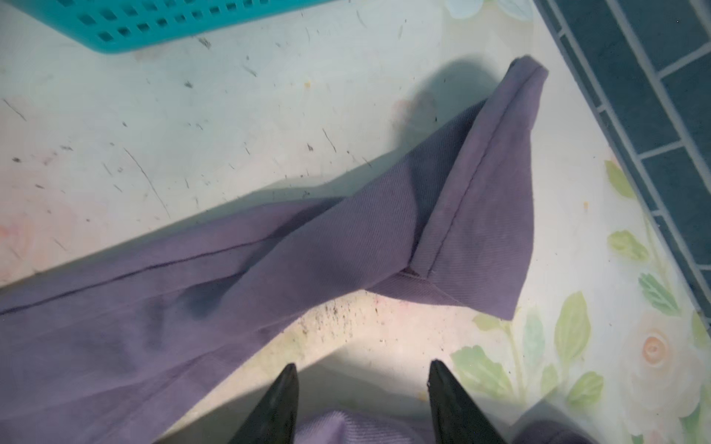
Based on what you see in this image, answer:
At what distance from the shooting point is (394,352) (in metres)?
0.175

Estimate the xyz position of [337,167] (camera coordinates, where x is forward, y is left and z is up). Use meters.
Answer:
(0.184, 0.016, 0.042)

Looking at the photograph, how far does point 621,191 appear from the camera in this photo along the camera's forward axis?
0.727ft

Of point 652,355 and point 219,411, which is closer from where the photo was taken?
point 219,411

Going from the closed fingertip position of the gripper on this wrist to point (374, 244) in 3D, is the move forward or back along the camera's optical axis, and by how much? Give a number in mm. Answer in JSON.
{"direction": "forward", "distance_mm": 52}

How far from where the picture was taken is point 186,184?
16.7 centimetres

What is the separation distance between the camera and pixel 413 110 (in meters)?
0.199

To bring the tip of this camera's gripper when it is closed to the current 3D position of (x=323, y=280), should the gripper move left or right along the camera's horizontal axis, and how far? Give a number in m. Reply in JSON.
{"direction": "left", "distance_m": 0.020}

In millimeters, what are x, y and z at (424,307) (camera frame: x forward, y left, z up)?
(182, -48, -54)

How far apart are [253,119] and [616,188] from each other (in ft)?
1.014

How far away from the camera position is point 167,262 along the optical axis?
15.0 cm

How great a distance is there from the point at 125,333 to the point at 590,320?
32.5 cm

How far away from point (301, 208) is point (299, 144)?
1.90 inches

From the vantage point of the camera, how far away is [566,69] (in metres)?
0.227

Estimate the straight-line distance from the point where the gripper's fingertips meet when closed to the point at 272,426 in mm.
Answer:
36

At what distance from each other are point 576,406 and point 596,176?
0.178 meters

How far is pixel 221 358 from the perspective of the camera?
0.499ft

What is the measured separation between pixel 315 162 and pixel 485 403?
205 millimetres

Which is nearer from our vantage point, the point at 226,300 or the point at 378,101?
the point at 226,300

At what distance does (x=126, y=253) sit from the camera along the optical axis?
0.149 metres

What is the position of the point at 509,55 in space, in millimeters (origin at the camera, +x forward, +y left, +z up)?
(219, -132, 143)

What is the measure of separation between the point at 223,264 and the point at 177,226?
42mm

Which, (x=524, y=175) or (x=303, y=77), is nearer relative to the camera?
(x=524, y=175)

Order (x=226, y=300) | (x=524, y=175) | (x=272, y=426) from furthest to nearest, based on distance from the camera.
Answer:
(x=524, y=175), (x=226, y=300), (x=272, y=426)

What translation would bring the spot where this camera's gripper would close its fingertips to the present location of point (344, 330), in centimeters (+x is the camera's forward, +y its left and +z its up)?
(7.7, 0.9, -1.5)

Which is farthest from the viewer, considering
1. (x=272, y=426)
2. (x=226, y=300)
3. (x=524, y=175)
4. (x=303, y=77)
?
(x=303, y=77)

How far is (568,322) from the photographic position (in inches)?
7.83
